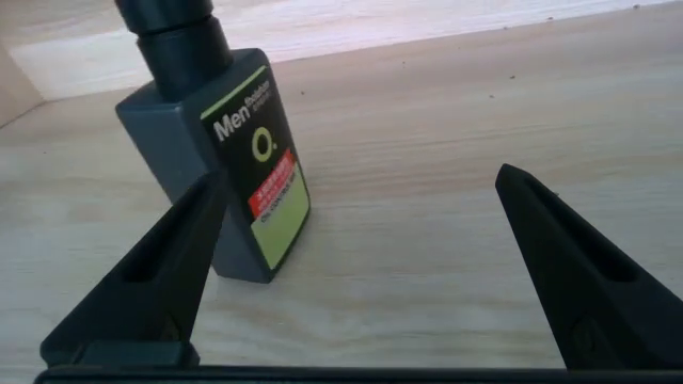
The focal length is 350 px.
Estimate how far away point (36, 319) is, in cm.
17.5
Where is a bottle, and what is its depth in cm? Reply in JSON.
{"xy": [203, 117], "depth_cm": 12.7}
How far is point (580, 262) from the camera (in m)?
0.079
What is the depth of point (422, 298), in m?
0.149
